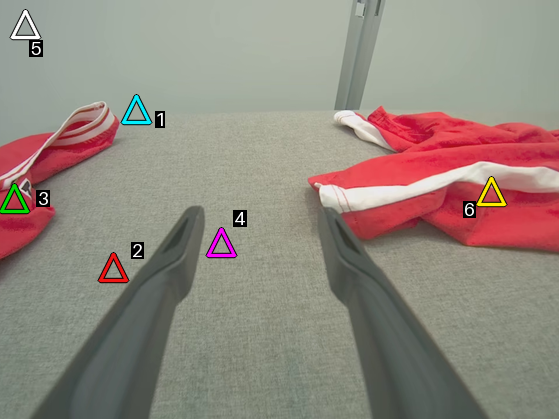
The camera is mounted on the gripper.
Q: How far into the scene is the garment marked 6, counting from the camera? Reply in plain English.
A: In camera coordinates, the garment marked 6 has a depth of 22.4 cm.
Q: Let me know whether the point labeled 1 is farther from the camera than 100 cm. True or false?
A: false
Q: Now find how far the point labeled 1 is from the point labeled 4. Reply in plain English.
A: The segment joining the point labeled 4 and the point labeled 1 has a length of 60.1 cm.
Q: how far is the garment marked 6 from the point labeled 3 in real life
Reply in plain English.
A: A string stretched from the point labeled 3 to the garment marked 6 would measure 36.4 cm.
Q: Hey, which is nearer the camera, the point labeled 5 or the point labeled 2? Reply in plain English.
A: Of the point labeled 2 and the point labeled 5, the one nearer the lens is the point labeled 2.
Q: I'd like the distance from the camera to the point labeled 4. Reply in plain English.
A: From the lens, the point labeled 4 is about 21.2 cm away.
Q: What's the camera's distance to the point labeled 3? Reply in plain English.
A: In this image, the depth of the point labeled 3 is roughly 19.5 cm.
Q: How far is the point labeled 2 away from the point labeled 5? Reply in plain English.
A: Taking depth into account, the point labeled 2 and the point labeled 5 are 66.7 cm apart.
